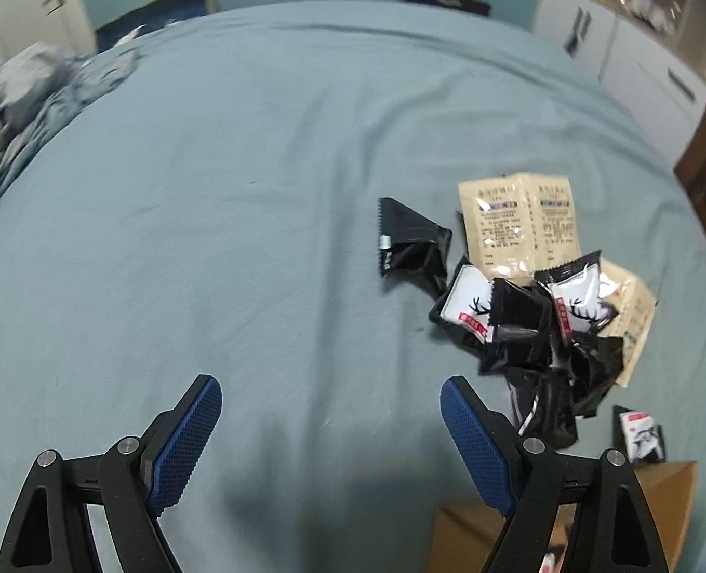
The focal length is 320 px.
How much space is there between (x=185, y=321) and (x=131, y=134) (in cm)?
26.4

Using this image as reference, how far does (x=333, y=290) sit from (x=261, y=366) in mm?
62

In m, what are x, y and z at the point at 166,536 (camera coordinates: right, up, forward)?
(-0.105, -0.146, 0.120)

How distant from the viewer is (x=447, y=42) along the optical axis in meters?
0.394

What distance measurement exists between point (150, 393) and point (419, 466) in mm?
163

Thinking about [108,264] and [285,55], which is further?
[285,55]

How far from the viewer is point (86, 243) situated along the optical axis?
0.676ft

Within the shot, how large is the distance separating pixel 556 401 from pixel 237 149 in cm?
30.5

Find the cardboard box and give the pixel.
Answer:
[492, 529]

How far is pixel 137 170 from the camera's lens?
24.4cm

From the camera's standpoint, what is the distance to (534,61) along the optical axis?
40.3cm

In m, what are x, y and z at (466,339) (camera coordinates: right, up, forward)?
(0.066, -0.030, 0.178)

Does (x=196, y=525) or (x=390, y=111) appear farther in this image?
(x=390, y=111)

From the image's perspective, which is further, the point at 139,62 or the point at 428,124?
the point at 139,62

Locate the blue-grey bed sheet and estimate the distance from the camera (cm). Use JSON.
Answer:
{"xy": [232, 197], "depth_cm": 22.7}

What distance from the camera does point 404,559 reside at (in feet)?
0.416

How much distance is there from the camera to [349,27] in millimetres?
409

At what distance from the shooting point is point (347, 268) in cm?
20.3

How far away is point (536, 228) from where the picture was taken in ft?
0.638
